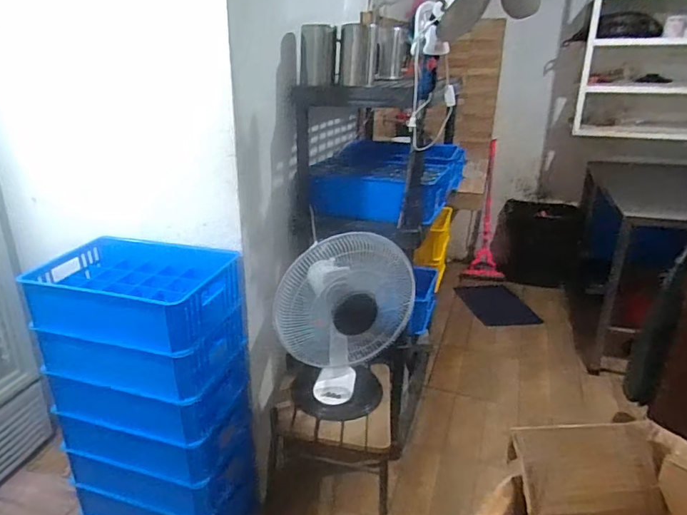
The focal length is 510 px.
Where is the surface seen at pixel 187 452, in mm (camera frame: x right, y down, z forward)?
(-412, 514, 1300)

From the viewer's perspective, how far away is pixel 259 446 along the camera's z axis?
161.4 cm

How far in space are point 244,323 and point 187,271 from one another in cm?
23.1

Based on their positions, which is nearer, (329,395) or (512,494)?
(512,494)

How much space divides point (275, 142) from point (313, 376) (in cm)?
79.4

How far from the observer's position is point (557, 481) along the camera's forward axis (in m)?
0.548

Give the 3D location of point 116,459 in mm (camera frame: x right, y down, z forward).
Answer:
(-658, 583, 1409)

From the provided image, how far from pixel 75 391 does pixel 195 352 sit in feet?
1.300

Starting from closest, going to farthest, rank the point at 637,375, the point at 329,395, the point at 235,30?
the point at 235,30, the point at 329,395, the point at 637,375

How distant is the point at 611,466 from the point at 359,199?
1.300 meters

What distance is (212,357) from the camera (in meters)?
1.308

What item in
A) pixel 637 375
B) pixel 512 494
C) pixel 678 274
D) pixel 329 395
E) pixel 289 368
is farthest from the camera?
pixel 637 375

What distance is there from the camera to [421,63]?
4.808 feet

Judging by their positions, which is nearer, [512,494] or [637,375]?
[512,494]

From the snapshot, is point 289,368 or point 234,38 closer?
point 234,38

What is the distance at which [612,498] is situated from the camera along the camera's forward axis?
1.839 ft

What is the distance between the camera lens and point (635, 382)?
97.69 inches

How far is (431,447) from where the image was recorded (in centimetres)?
221.8

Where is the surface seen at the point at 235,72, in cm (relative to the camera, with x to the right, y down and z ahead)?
(-28.1, -47.9, 129.3)

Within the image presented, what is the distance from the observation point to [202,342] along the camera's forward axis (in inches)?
49.47

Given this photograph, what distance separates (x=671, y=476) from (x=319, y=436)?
1.105 m

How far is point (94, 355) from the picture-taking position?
128.2 centimetres

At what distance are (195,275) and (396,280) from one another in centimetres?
58.0
